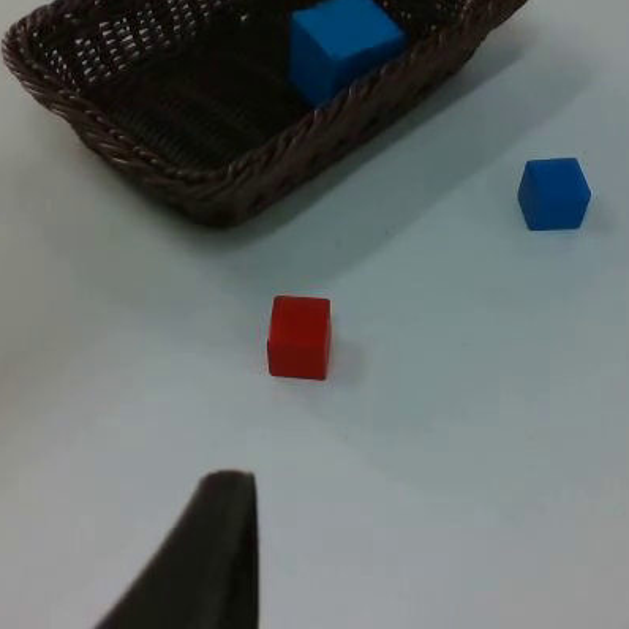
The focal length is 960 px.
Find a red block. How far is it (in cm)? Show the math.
Location: (297, 335)
Edges: (299, 296), (299, 378)
Size in the image = 378 − 296 = 82 px
True size ≈ 4.1 cm
Depth = focal length × true size / size in the image = 960 × 4.1 / 82 = 48.0 cm
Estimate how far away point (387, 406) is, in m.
0.468
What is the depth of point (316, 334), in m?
0.461
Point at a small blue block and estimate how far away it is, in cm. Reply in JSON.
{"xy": [553, 195], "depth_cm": 52.8}
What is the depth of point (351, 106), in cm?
52.2
